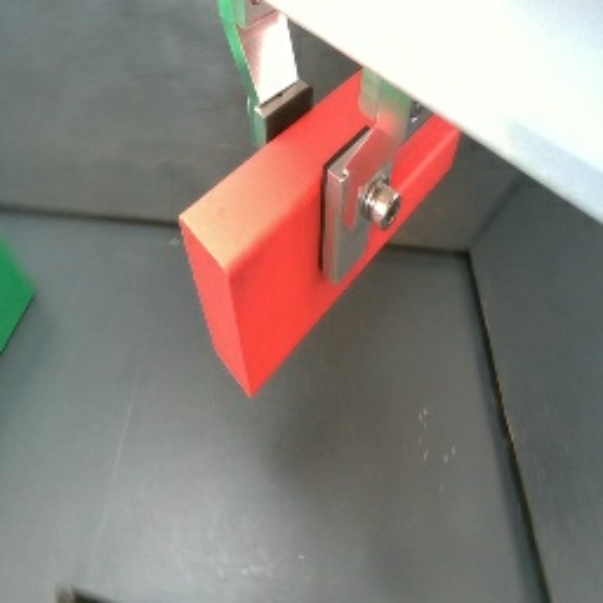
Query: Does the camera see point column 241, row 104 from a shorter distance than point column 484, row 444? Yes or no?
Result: No
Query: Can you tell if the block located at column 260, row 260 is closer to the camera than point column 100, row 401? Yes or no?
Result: Yes
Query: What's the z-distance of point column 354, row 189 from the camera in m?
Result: 0.12
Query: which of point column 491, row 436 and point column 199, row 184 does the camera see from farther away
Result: point column 199, row 184
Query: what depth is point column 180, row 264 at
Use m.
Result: 0.30
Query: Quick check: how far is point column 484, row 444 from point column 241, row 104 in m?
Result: 0.26
